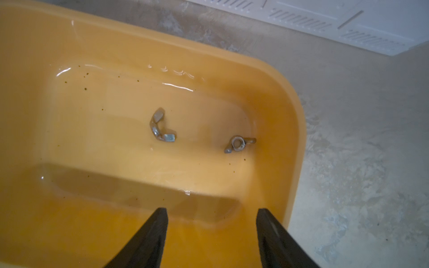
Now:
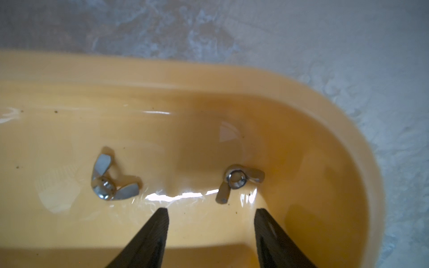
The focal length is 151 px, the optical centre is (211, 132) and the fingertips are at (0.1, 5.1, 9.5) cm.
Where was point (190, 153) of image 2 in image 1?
[211, 122]
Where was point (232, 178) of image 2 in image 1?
[235, 144]
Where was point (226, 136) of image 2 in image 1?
[236, 115]
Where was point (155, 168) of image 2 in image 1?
[187, 128]
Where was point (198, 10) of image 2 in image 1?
[230, 44]
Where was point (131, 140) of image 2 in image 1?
[177, 107]
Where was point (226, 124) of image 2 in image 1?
[237, 107]
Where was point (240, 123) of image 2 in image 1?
[245, 107]
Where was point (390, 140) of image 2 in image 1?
[337, 140]
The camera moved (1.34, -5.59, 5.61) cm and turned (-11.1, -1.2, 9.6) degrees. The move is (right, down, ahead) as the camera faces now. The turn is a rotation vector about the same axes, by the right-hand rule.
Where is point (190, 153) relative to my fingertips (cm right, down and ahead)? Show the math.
Match in image 1: (211, 122)
Lens distortion: small
Without the rotation = (211, 122) rotated by (11.1, 1.2, -9.6) degrees = (210, 92)
Disparity in y = 92 - 153 = -61 px
Pixels from centre = 92 - 132 = -40 px
Depth = (focal length · move down - pixels from centre · move ahead) / disparity = (151 · (-5.59) - (-40) · 5.61) / (-61) = (-844.09 - (-224.4)) / (-61) = -619.69 / (-61) = 10.2 cm
Right of the camera = (x - centre x) · depth / focal length = (190 - 211) · 10.2 / 151 = -1.4 cm
Down from the camera = (y - centre y) · depth / focal length = (153 - 132) · 10.2 / 151 = 1.4 cm
From the fingertips = (right, down, depth) - fingertips = (-1.4, 1.4, 10.2) - (0.1, 5.1, 9.5) = (-1.5, -3.7, 0.7) cm
Between the fingers? no
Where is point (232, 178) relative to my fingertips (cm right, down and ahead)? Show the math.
Match in image 1: (235, 144)
Lens distortion: small
Without the rotation = (235, 144) rotated by (11.1, 1.2, -9.6) degrees = (238, 110)
Disparity in y = 110 - 178 = -68 px
Pixels from centre = 110 - 132 = -22 px
Depth = (focal length · move down - pixels from centre · move ahead) / disparity = (151 · (-5.59) - (-22) · 5.61) / (-68) = (-844.09 - (-123.42)) / (-68) = -720.67 / (-68) = 10.6 cm
Right of the camera ≈ 1.5 cm
Down from the camera ≈ 3.0 cm
From the fingertips = (right, down, depth) - fingertips = (1.5, 3.0, 10.6) - (0.1, 5.1, 9.5) = (1.4, -2.1, 1.1) cm
Between the fingers? no
